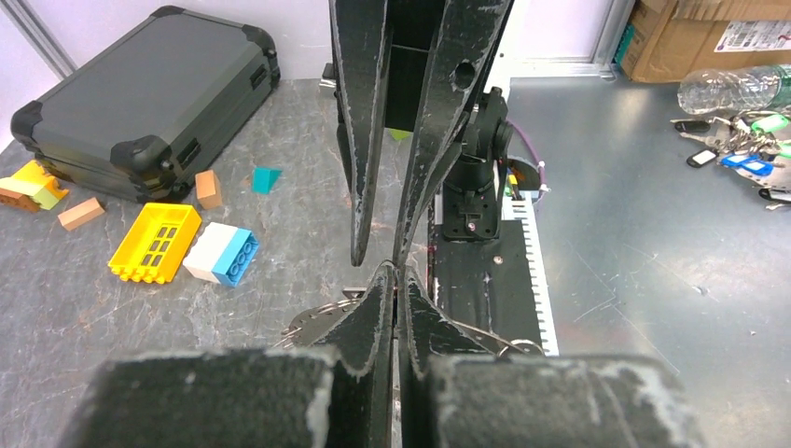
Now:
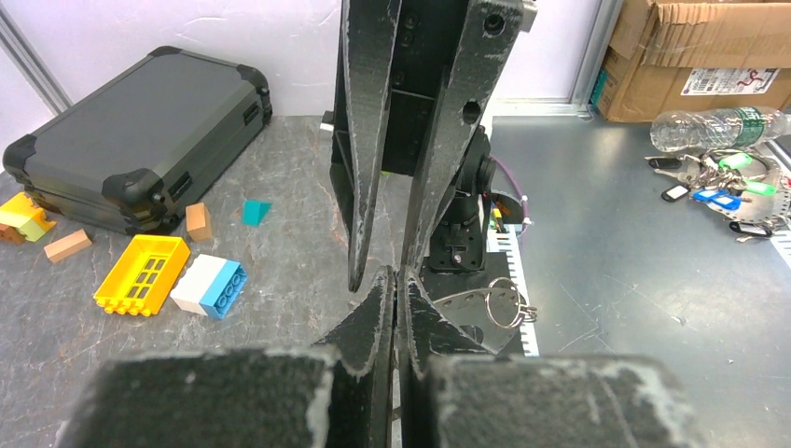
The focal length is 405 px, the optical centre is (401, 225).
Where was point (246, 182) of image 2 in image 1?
[255, 148]
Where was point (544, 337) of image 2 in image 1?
[559, 307]
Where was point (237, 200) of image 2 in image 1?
[246, 167]
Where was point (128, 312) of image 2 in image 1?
[142, 279]
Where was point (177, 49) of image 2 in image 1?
[180, 8]
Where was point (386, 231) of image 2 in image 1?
[398, 197]
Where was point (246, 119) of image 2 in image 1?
[254, 83]
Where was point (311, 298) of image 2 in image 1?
[322, 266]
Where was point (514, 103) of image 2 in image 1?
[532, 63]
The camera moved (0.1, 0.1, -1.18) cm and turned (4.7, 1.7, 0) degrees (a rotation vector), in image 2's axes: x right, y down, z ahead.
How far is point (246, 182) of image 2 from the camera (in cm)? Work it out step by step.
Match in image 1: (255, 148)
Lens distortion: small
With the camera's turn undone = (255, 148) rotated by (-4.7, -1.7, 0) degrees = (243, 181)
Shift in x = 243 − 246 = -3 px, too small to triangulate
Depth by eye ≈ 64.1 cm
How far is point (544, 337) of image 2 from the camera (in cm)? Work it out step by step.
Match in image 1: (559, 307)
Lens distortion: small
With the camera's turn undone = (559, 307) rotated by (-4.7, -1.7, 0) degrees = (548, 341)
Shift in x = 548 − 544 = 4 px, too small to triangulate
Depth by eye ≈ 45.1 cm
